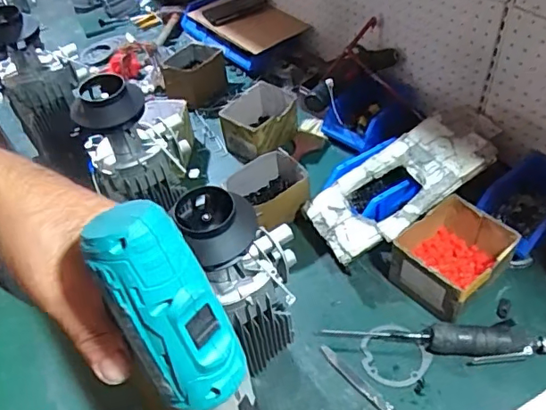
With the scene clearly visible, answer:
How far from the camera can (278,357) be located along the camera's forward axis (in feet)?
2.60

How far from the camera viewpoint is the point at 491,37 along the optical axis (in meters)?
0.91

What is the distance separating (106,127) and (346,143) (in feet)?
1.72

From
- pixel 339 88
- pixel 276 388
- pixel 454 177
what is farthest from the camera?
pixel 339 88

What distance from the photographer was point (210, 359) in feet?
0.89

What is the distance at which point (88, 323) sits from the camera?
0.943 feet

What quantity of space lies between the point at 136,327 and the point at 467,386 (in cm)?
62.8

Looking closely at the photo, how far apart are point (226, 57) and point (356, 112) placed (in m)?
0.41

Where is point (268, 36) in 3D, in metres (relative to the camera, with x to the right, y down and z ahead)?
(-0.013, -0.441, 1.343)

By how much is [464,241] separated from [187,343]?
0.72m

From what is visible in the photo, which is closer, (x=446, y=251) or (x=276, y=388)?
(x=276, y=388)

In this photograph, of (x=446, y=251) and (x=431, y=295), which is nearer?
(x=431, y=295)

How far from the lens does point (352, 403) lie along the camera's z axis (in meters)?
0.74

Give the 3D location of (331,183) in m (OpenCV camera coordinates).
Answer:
(0.110, -0.041, 0.967)

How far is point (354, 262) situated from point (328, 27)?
67.8cm

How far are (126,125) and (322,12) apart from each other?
737 mm

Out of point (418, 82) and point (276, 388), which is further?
point (418, 82)

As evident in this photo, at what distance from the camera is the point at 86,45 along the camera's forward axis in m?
1.58

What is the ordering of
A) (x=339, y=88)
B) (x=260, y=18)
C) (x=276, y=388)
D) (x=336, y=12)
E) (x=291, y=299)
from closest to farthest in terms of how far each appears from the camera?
(x=291, y=299), (x=276, y=388), (x=339, y=88), (x=336, y=12), (x=260, y=18)

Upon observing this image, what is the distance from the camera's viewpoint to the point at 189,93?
1.32 m

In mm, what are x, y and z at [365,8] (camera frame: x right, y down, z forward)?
(205, -437, 1144)

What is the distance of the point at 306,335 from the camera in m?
0.83

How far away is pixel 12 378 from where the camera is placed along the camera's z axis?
1627mm
